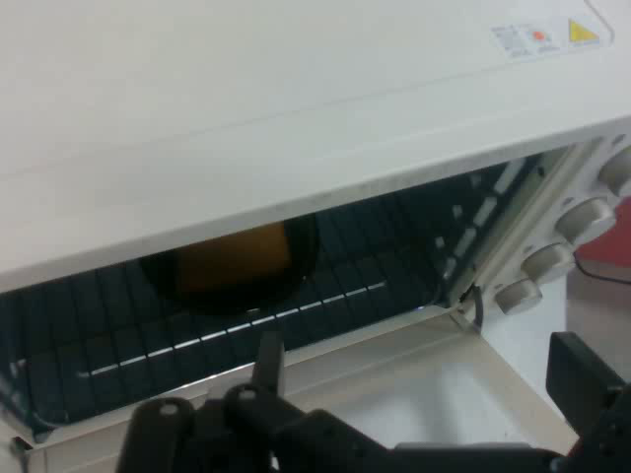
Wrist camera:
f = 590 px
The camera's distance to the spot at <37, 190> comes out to 0.231 metres.
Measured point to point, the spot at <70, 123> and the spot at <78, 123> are 0.003 metres apart.
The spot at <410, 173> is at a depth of 0.254 metres.
